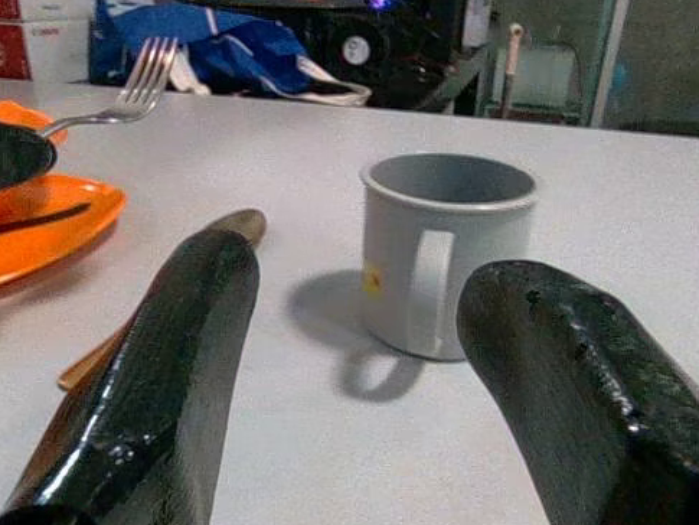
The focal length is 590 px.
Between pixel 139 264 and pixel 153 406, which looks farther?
pixel 139 264

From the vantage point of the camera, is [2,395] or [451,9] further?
[451,9]

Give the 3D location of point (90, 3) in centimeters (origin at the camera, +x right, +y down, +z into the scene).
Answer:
(-48.4, -48.3, 104.7)

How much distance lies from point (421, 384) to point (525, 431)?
0.557 ft

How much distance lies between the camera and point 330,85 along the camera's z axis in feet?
3.112

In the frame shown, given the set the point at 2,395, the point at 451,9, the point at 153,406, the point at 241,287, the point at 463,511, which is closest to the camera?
the point at 153,406

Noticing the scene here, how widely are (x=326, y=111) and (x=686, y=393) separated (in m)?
0.730

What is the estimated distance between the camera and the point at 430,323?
0.238 meters

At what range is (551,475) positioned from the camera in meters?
0.080

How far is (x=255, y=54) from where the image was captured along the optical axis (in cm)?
98.9

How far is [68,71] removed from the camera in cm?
103.1

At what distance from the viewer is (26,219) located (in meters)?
0.408

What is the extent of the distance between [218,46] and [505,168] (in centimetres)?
79.4

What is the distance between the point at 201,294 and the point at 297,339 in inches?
8.31

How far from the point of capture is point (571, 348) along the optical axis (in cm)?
7.0

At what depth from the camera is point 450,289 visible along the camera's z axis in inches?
10.05

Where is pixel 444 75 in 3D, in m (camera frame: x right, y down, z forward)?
(0.196, -0.386, 1.199)

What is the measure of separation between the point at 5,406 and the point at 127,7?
36.53 inches

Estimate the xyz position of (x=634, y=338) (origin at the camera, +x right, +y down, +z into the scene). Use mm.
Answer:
(33, 9, 70)

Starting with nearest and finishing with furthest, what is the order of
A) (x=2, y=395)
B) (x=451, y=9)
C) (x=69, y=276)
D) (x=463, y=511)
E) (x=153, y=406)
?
(x=153, y=406)
(x=463, y=511)
(x=2, y=395)
(x=69, y=276)
(x=451, y=9)

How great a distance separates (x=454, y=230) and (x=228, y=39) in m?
0.840

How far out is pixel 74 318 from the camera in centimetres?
29.4

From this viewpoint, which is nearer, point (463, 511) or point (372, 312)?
point (463, 511)
